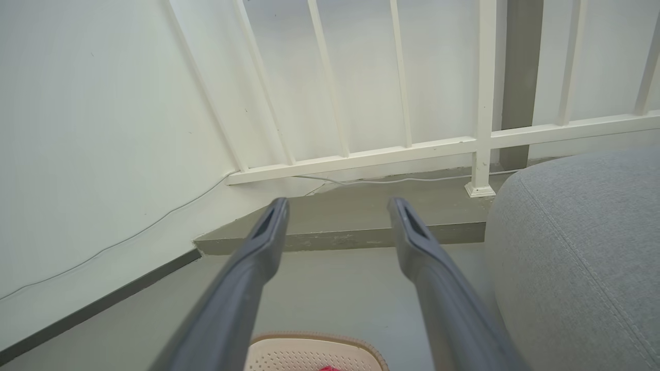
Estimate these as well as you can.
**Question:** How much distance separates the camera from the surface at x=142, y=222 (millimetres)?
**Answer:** Looks like 821 mm.

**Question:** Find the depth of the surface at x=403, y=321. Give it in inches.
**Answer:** 22.0 in.

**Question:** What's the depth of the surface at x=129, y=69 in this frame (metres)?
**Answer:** Around 0.692 m.

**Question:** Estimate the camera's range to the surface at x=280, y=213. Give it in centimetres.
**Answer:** Depth: 9.7 cm.

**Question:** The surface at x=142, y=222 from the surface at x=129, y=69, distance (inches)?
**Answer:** They're about 18.7 in apart.

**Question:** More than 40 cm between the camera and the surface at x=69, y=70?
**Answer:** yes

